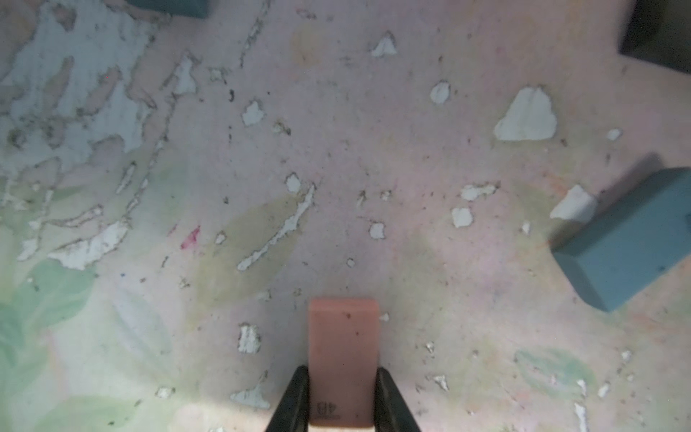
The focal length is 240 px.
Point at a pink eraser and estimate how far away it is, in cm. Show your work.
Location: (344, 320)
Endpoints: (308, 362), (377, 363)
Apparent size = sqrt((377 - 308)^2 + (363 - 362)^2) = 69 px
Physical size ≈ 2.4 cm
Distance from the camera = focal length * physical size / apparent size = 240 * 2.4 / 69 = 8.3 cm
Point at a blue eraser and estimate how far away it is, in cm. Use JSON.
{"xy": [605, 266], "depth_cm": 7.9}
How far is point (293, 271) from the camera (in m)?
0.09
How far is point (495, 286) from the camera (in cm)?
9.0
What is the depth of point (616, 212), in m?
0.08
